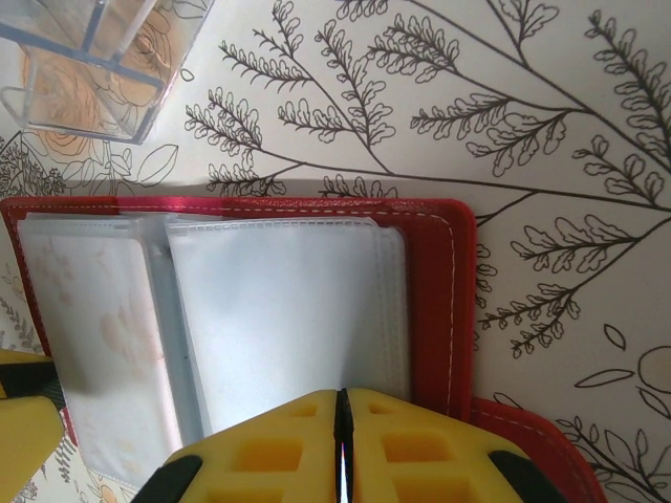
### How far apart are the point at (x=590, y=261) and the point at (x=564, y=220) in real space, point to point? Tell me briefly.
Estimated: 0.3 inches.

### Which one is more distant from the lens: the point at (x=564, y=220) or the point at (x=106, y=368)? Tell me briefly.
The farther one is the point at (x=106, y=368).

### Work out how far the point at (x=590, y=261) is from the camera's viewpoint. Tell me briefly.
About 2.7 inches from the camera.

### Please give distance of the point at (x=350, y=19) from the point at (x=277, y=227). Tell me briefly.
approx 1.7 inches

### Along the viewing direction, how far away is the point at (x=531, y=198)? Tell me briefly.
It's about 2.8 inches away.

